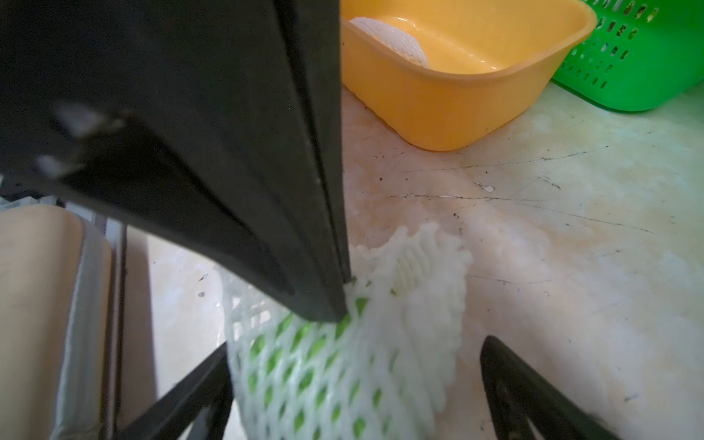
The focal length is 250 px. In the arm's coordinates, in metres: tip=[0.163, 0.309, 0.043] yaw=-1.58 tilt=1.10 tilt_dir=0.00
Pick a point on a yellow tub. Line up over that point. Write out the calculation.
Yellow tub: at (497, 46)
Where the gripper would land: (356, 357)
Error right in the picture ≈ 0.141 m
Error up in the picture ≈ 0.259 m
Picture right, in the arm's axes = (cos(yaw), sin(yaw)) = (cos(-1.58), sin(-1.58)) = (-0.009, -1.000)
Picture up, in the arm's axes = (-sin(yaw), cos(yaw)) = (1.000, -0.009)
Move = error right × picture right + error up × picture up = 0.141 × (-0.009, -1.000) + 0.259 × (1.000, -0.009) = (0.258, -0.143) m
New position = tip + move = (0.163, 0.309) + (0.258, -0.143) = (0.421, 0.166) m
Distance to move = √(0.258² + (-0.143)²) = 0.295 m
Already lined up (within 0.02 m)? 0.295 ≥ 0.02, so no
